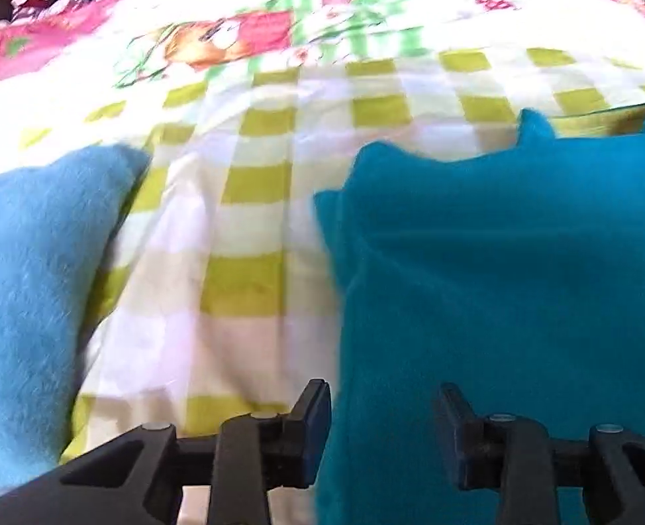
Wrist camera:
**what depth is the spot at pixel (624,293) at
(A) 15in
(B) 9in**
(B) 9in

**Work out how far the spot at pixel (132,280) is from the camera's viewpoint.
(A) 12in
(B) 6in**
(A) 12in

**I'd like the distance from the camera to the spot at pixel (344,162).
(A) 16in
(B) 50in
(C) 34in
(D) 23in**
(A) 16in

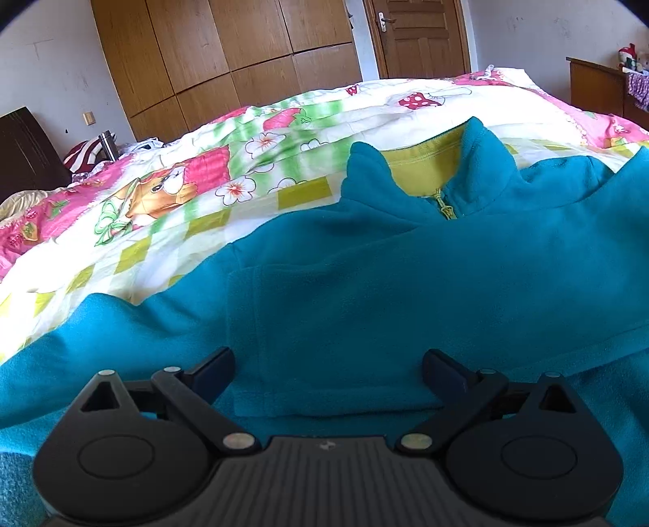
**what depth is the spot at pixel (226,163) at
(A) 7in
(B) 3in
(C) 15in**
(C) 15in

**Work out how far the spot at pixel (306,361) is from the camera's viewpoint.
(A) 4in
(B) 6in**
(B) 6in

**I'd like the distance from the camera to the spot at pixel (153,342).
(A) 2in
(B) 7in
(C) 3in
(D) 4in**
(B) 7in

